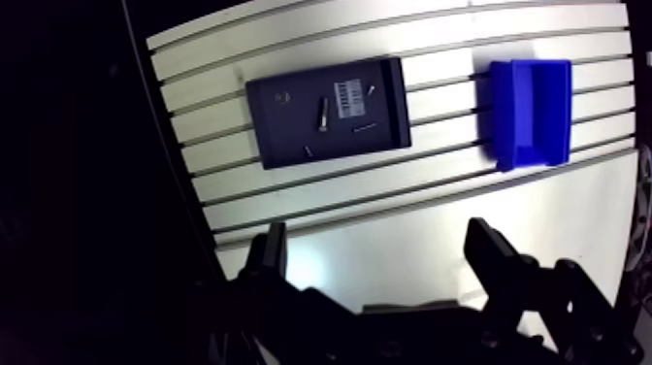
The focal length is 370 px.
Suppose a camera move to centre the worktop at (438, 189) is too small. Which side of centre will the worktop at (438, 189) still be on, left or right?
right
If the image were displayed upside down on a monitor, which of the small screw at (372, 90) or the worktop at (438, 189) would a viewer see further down the screen?
the small screw
Cropping away the lower part of the picture bit by bit, which of the worktop at (438, 189) or the small screw at (372, 90) is the last to remain?
the small screw
